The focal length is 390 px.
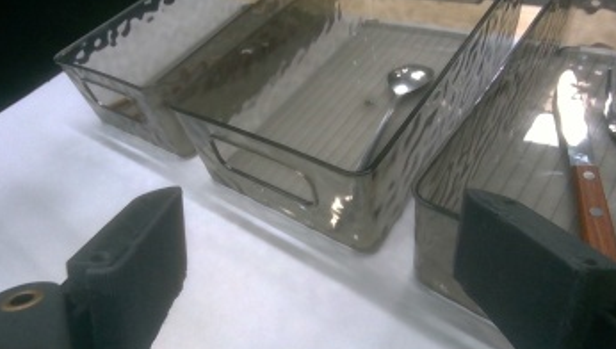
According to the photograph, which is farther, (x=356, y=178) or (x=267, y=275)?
(x=267, y=275)

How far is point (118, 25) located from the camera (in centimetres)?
39.0

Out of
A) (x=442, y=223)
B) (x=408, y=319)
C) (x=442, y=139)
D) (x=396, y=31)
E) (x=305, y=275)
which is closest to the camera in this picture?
(x=442, y=223)

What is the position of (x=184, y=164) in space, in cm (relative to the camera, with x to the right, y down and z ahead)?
(-10.8, -0.8, 33.1)

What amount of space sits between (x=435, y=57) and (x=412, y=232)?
19.2 cm

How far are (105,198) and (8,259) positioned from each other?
8.7 cm

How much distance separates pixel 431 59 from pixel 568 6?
104 millimetres

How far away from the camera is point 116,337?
63mm

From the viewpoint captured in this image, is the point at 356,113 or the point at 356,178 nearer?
the point at 356,178

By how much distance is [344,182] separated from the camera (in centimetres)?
19.5

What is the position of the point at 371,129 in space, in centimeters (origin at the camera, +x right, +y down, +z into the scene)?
(5.0, -3.6, 31.6)

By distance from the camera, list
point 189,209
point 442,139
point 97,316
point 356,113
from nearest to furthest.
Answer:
point 97,316, point 442,139, point 189,209, point 356,113

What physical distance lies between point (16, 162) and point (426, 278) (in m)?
0.41

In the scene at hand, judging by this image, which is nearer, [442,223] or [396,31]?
[442,223]

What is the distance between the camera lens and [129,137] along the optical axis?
37.3 centimetres

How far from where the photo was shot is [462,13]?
37.5 centimetres

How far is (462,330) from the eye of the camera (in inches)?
8.05

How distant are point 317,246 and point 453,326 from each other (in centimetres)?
9.1

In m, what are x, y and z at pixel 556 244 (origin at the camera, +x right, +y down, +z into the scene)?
(0.045, 0.013, 0.073)

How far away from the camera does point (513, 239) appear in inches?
3.12

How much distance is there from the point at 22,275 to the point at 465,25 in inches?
17.26

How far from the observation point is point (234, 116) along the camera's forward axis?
315 mm

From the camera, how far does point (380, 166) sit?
0.19 meters
